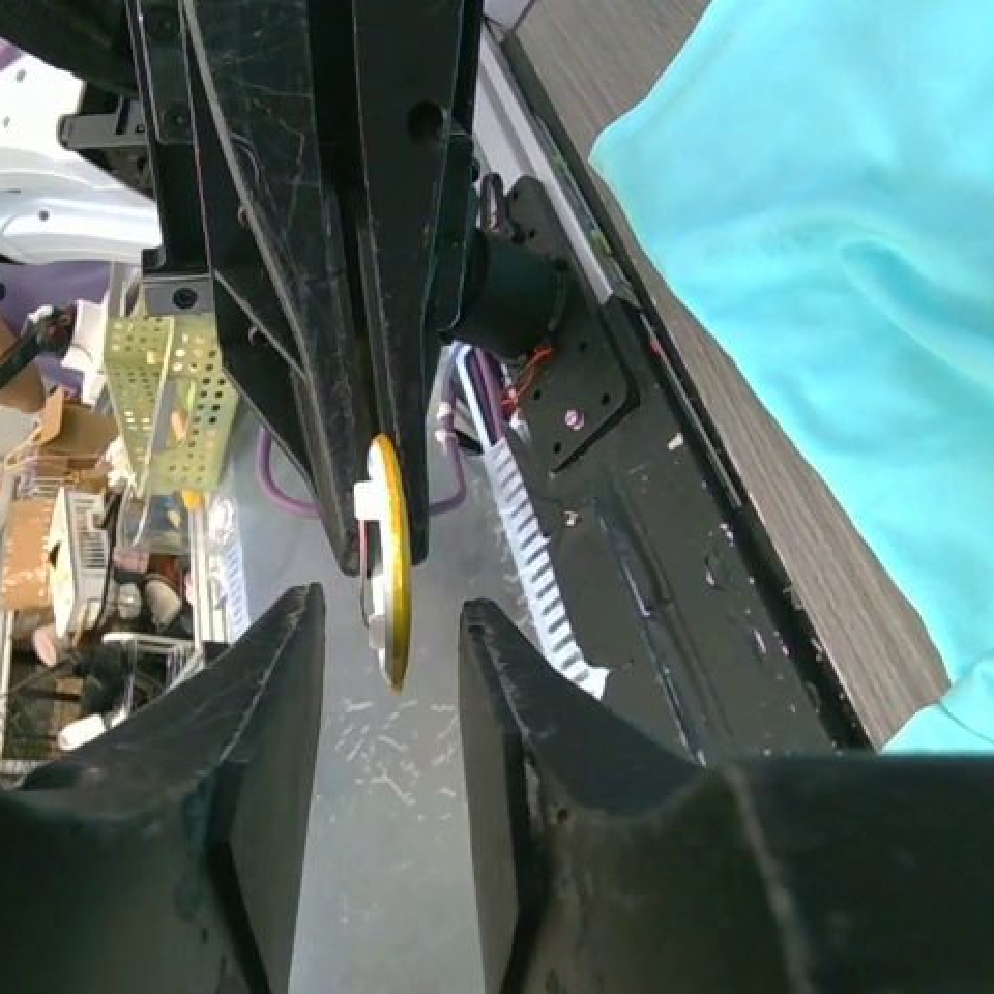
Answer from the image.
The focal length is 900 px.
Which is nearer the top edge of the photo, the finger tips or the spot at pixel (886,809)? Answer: the finger tips
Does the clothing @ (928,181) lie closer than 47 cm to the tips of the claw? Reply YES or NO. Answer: YES
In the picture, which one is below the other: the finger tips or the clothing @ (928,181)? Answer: the finger tips
